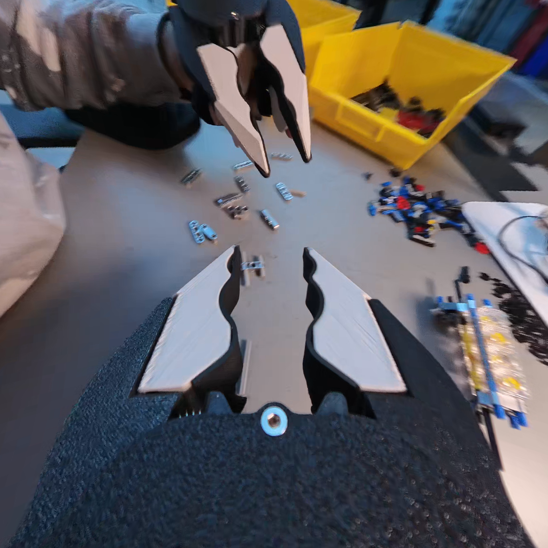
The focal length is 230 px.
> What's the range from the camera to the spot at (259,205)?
I'd say 28 centimeters.
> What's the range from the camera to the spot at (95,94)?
I'd say 27 centimeters.
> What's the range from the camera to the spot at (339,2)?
I'd say 284 centimeters.
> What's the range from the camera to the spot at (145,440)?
I'd say 5 centimeters.
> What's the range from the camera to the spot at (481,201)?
I'd say 34 centimeters.
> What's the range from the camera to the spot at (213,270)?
I'd say 11 centimeters.
